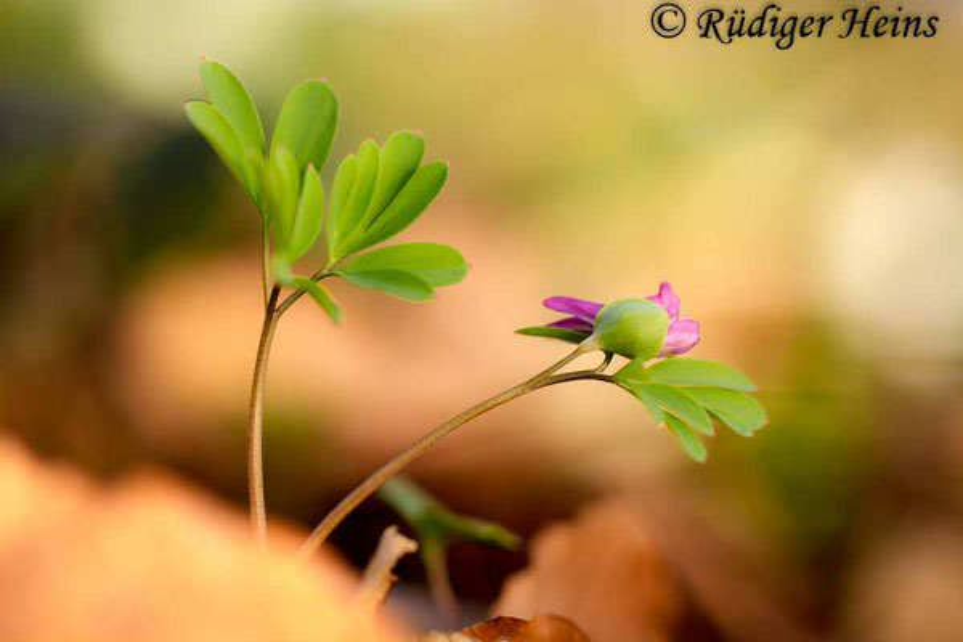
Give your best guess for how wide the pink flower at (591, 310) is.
0.7cm

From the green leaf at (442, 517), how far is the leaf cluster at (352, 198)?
5.1cm

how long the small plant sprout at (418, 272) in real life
6.1cm

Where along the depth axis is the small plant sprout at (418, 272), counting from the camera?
14.1cm

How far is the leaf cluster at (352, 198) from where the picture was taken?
14.0cm

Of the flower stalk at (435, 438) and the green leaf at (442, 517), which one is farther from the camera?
The green leaf

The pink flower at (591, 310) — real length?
1.5cm

